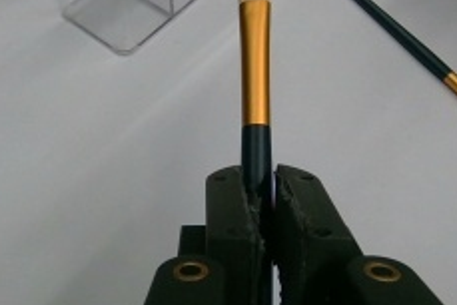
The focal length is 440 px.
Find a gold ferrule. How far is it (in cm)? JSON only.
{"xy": [254, 10], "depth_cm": 9.5}
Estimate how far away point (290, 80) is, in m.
0.257
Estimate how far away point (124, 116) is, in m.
0.243
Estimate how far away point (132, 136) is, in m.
0.237
